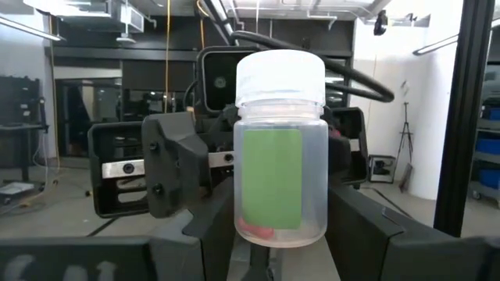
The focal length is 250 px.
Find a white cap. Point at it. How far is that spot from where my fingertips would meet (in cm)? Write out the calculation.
Where the fingertips would meet: pixel (275, 187), depth ~ 11.0 cm
White cap: pixel (278, 73), depth ~ 8.2 cm
Ahead = object depth - fingertip depth = 8.2 - 11.0 = -2.8 cm
Right of the fingertips ~ -0.2 cm
Down from the fingertips ~ -4.2 cm
Distance = sqrt(ahead**2 + right**2 + down**2) = sqrt((-2.8)**2 + (-0.2)**2 + (-4.2)**2) = 5.1 cm
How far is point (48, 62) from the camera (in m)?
4.352
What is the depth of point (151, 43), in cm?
450.4
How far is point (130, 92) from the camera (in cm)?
460.0
